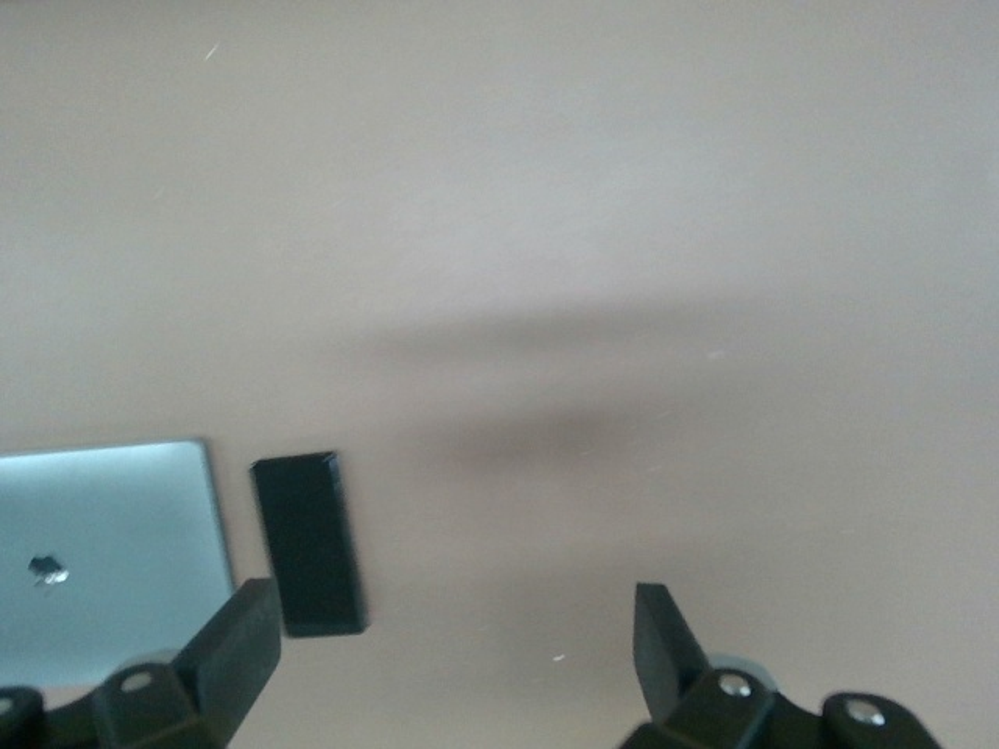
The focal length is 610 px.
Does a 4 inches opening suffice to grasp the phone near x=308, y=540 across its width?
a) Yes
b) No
a
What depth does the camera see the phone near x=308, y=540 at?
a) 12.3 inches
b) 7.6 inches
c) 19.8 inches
c
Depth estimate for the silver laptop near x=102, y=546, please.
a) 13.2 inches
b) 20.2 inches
b
